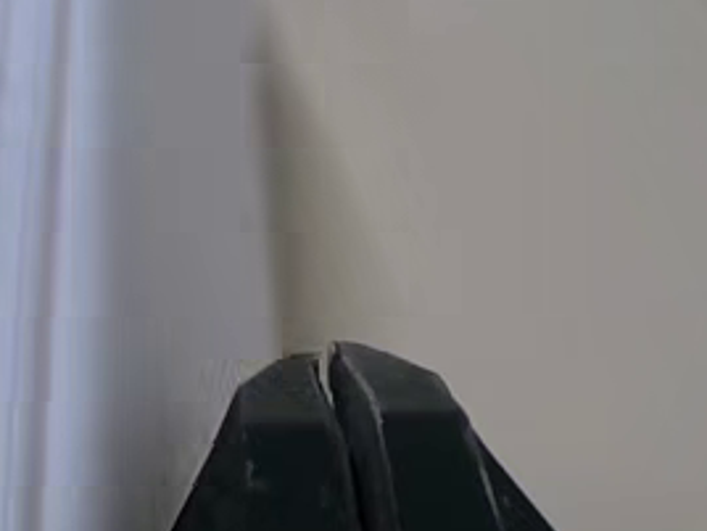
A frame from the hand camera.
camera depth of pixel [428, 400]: 0.079 m.
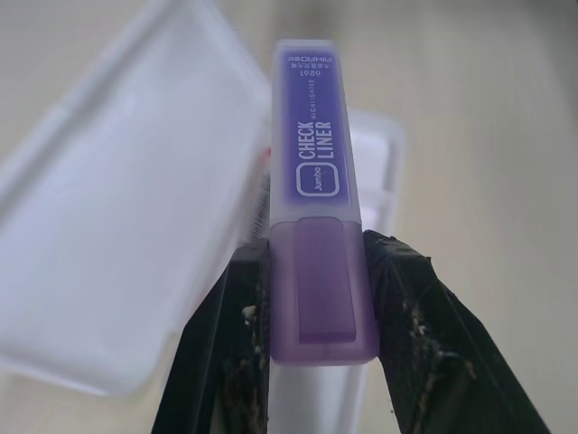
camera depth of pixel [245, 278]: 0.075 m.
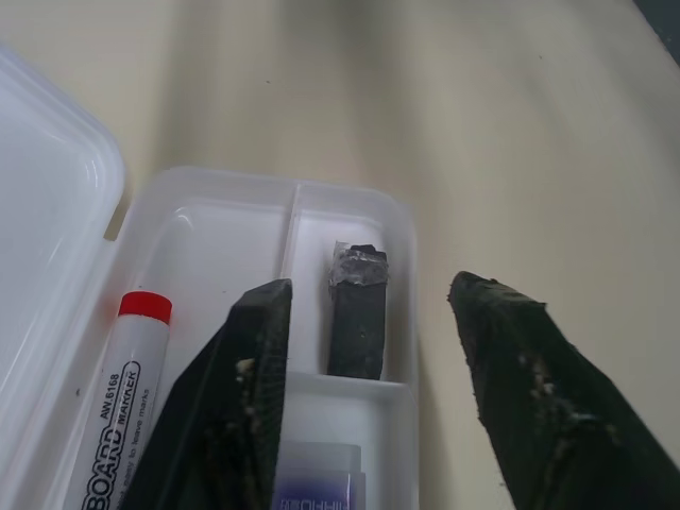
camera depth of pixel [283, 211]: 0.150 m.
